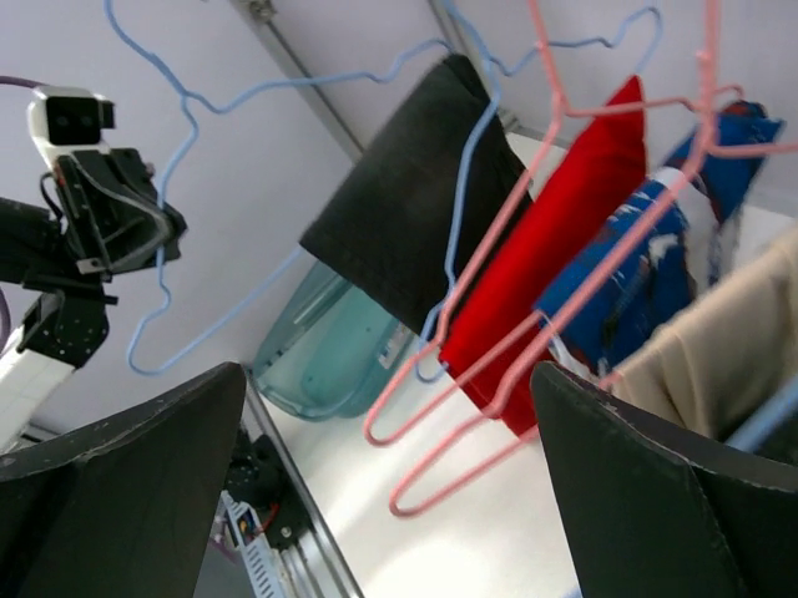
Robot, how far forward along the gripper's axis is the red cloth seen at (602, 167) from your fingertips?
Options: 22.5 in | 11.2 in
11.2 in
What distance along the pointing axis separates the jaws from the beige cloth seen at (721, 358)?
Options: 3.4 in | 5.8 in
3.4 in
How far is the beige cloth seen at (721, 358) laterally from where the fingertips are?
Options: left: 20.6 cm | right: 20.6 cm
right: 20.6 cm
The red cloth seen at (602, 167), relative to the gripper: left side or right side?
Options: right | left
right
